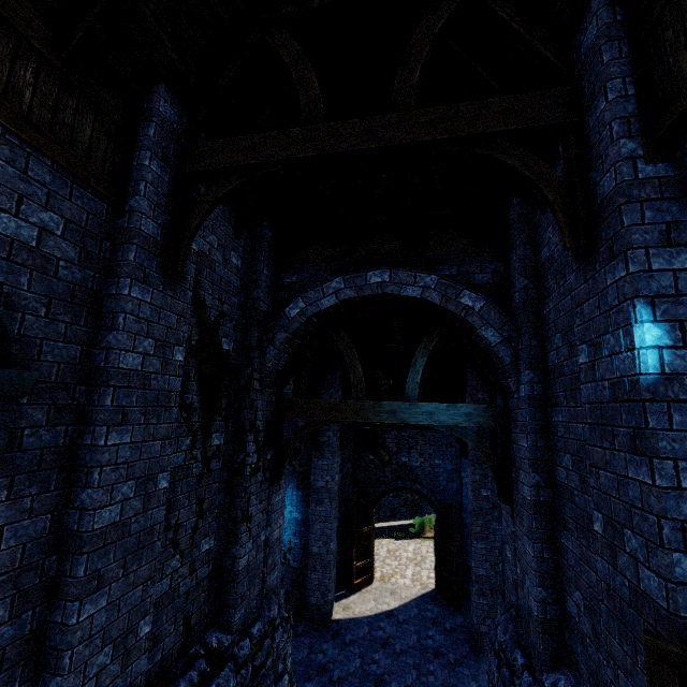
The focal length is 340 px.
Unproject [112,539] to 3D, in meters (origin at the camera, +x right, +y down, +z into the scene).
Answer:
(-2.24, 1.89, 3.32)

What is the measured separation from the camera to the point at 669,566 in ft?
7.13

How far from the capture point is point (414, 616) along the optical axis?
456 inches

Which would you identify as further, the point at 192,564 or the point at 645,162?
the point at 192,564

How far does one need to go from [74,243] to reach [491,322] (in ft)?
18.2

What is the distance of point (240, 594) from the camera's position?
5.68 meters

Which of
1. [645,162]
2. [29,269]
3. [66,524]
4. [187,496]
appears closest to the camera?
[645,162]

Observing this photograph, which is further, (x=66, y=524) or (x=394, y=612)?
(x=394, y=612)

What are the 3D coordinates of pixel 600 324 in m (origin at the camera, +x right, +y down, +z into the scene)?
(2.20, -0.16, 2.95)

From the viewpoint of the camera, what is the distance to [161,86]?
4.00 meters

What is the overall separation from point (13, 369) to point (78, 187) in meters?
1.87

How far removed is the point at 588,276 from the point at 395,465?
12730mm

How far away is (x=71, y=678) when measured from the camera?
2.93 metres

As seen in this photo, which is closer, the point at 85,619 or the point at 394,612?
the point at 85,619

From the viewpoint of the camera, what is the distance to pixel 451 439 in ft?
46.6

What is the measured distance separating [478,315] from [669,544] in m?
3.94

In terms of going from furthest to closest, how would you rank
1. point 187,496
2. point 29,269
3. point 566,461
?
point 187,496, point 566,461, point 29,269

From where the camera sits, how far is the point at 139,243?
144 inches

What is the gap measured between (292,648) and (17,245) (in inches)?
470

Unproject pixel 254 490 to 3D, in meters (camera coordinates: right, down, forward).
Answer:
(-1.59, 2.63, 6.17)

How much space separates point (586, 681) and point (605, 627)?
1.79 meters

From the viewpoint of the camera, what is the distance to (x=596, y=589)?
363 centimetres

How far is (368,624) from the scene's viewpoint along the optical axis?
11102mm
